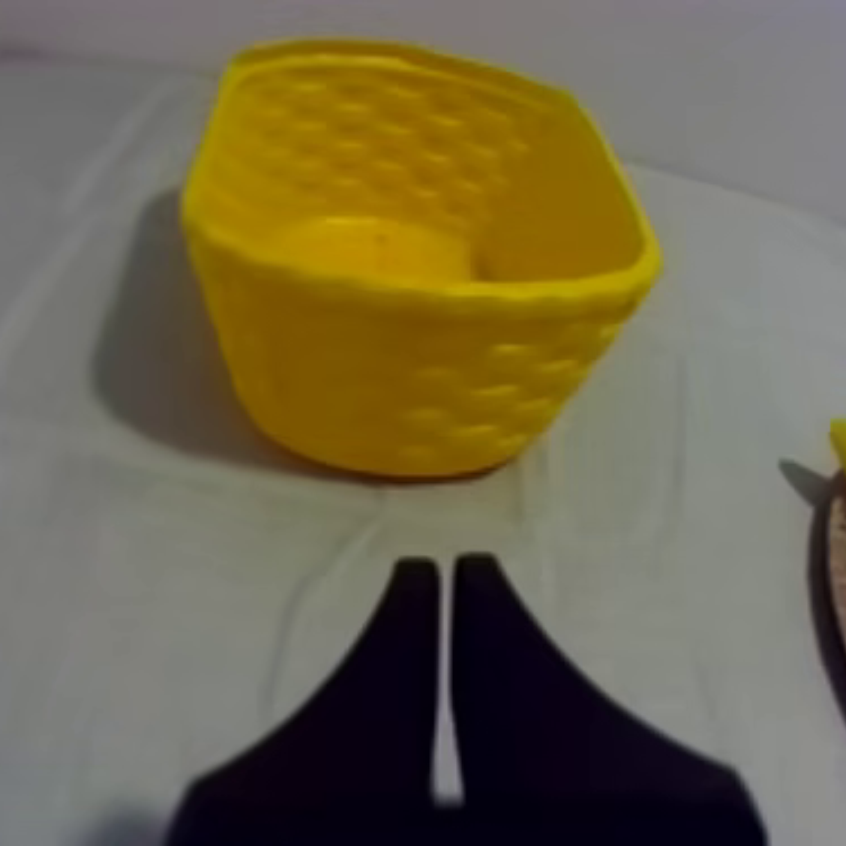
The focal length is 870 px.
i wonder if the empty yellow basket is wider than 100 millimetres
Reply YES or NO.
YES
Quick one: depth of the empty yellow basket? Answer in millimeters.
311 millimetres or so.
